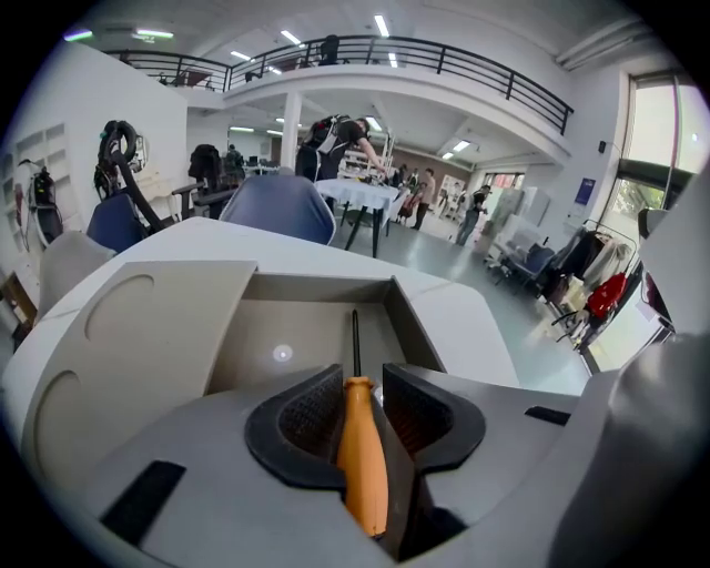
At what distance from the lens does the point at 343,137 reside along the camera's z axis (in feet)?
4.220

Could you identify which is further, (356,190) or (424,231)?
(424,231)

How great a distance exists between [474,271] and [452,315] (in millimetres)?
2949

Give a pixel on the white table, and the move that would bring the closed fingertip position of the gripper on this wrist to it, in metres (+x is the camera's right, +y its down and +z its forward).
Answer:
(472,332), offset (0.134, 0.007, 0.074)

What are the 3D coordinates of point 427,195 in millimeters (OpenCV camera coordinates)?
(1510, -1942, 3290)

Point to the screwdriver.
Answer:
[363,444]

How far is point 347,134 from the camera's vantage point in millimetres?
1295

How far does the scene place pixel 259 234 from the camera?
0.290 metres

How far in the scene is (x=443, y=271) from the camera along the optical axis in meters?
2.218

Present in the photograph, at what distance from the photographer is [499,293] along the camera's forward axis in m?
2.082

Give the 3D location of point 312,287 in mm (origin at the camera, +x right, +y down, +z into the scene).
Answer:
(-46, 4, 163)

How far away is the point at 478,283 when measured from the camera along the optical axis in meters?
2.188

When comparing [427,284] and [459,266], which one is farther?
[459,266]

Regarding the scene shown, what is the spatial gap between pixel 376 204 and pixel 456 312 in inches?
45.81

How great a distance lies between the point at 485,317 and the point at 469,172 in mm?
6414

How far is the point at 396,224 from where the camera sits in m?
3.517

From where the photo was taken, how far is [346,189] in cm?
115.4

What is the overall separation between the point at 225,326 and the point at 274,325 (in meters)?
0.054

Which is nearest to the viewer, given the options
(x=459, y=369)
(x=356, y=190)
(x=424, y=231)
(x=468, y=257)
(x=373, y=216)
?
(x=459, y=369)

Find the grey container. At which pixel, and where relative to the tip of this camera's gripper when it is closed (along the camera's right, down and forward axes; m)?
(323, 290), offset (-0.043, -0.047, 0.057)
